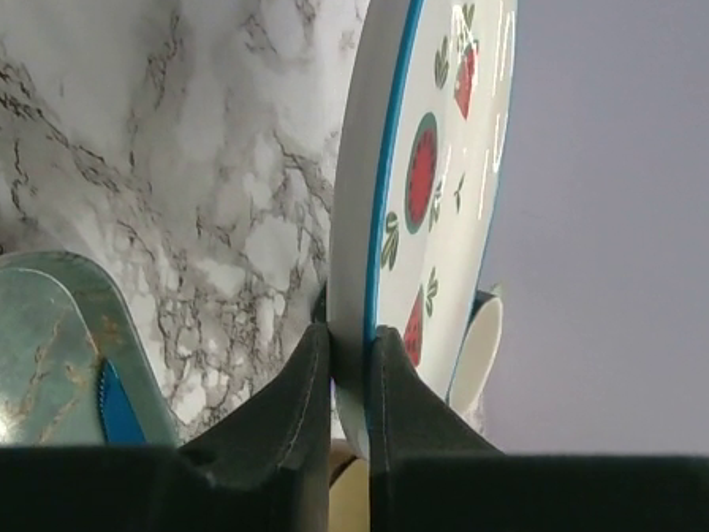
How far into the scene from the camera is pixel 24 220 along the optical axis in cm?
23.1

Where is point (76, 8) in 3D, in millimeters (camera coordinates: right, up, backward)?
(-100, 93, -226)

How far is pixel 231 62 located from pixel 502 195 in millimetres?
396

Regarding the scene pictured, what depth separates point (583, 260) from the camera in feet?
2.086

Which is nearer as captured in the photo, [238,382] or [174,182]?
[174,182]

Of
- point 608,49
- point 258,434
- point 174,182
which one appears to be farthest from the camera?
point 608,49

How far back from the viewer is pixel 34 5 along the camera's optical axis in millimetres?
212

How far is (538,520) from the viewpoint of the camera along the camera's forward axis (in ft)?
0.103

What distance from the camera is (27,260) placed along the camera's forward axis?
0.741 feet

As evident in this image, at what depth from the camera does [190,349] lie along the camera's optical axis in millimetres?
331

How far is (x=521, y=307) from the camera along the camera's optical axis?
2.456ft

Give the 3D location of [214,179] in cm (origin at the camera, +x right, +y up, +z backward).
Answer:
(-6.9, 4.3, -31.1)

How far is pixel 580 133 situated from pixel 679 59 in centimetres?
10.7

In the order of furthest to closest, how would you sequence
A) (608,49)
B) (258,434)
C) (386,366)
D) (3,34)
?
1. (608,49)
2. (3,34)
3. (386,366)
4. (258,434)

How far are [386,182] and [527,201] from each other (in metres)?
0.529

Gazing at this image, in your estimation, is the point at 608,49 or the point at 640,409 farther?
the point at 640,409

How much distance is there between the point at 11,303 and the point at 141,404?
0.088 m

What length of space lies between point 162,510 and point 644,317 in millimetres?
691

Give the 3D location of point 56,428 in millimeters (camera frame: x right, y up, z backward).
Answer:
(-125, -68, -265)

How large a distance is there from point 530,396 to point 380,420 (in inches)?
33.41

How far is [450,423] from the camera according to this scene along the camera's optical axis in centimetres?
8.6

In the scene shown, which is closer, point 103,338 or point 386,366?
point 386,366

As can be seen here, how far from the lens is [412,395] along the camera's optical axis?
98 mm
